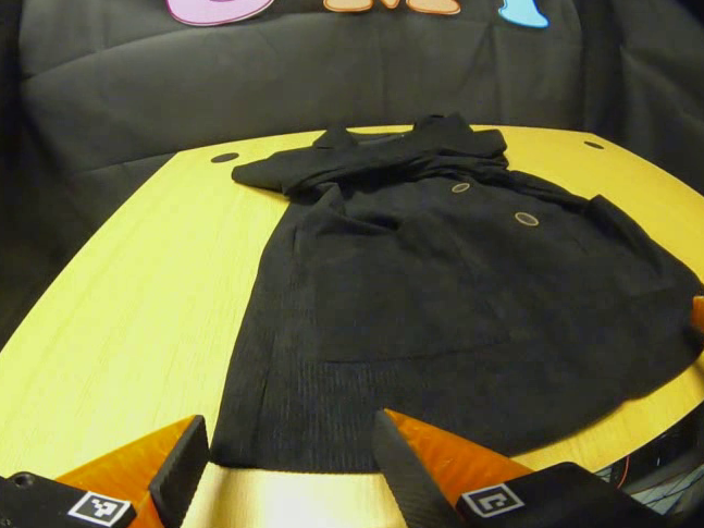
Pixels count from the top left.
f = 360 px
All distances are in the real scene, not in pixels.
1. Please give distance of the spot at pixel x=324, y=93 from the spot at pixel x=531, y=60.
~52.5 cm
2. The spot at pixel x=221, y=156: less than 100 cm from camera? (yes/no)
Yes
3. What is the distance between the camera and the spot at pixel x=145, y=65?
54.2 cm or so.
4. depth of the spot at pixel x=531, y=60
It's roughly 60.1 cm from the lens.
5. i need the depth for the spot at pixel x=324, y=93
The camera is 67.4 cm from the spot at pixel x=324, y=93.
